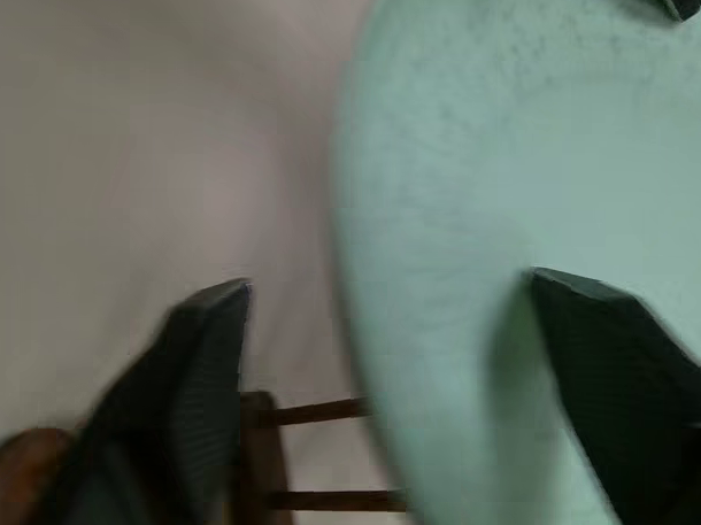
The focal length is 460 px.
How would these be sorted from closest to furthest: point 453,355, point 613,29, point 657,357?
point 657,357
point 453,355
point 613,29

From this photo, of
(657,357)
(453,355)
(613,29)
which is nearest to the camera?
(657,357)

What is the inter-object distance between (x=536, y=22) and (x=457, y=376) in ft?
0.31

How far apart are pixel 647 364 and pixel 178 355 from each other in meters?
0.07

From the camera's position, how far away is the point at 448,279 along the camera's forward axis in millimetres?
97

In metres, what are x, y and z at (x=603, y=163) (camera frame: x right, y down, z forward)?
(0.069, -0.027, 0.123)

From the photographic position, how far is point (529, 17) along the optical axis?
0.390 feet

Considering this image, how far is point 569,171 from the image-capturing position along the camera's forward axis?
117mm

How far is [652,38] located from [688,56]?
0.01 metres

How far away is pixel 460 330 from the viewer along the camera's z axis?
0.10 meters

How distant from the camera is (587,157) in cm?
12.1

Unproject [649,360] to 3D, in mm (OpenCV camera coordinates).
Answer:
(44, 14, 67)

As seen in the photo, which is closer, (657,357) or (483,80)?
(657,357)

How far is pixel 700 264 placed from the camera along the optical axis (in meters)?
0.12

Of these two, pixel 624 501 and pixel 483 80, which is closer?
pixel 624 501

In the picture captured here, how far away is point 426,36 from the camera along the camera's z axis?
0.10 m

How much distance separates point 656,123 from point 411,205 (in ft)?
0.30

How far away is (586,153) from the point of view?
0.397ft

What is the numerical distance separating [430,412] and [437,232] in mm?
37

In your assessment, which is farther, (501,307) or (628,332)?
(501,307)

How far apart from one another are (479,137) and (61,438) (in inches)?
5.90

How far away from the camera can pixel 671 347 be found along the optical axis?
0.07 m

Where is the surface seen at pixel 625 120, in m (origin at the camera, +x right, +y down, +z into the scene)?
(0.079, -0.041, 0.129)
